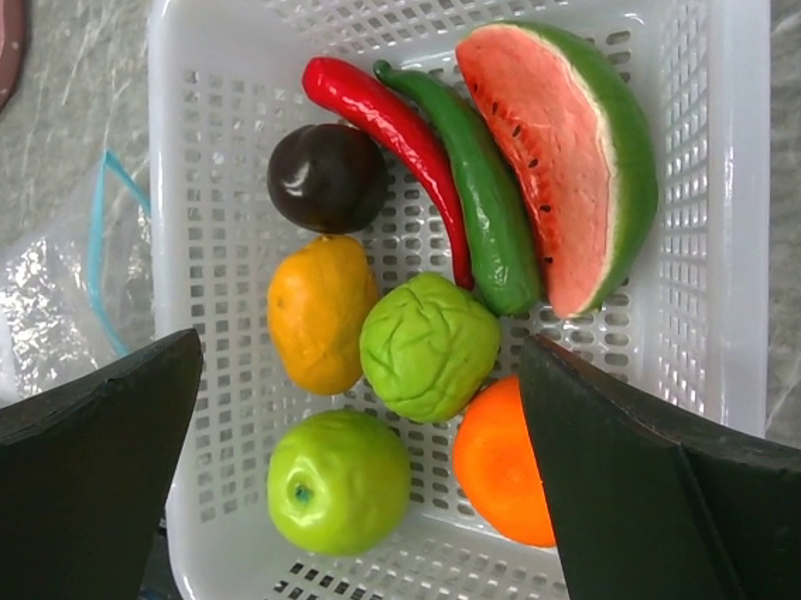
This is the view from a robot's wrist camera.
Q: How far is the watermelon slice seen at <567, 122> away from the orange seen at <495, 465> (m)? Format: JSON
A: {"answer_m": 0.151}
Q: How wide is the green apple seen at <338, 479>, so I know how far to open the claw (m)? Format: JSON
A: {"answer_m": 0.076}
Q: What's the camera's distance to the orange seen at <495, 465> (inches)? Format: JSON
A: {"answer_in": 9.5}
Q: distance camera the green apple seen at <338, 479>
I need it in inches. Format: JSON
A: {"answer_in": 10.9}
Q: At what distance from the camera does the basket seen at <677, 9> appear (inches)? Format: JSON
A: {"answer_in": 8.1}
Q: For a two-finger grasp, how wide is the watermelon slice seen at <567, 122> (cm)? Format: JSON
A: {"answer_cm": 6.0}
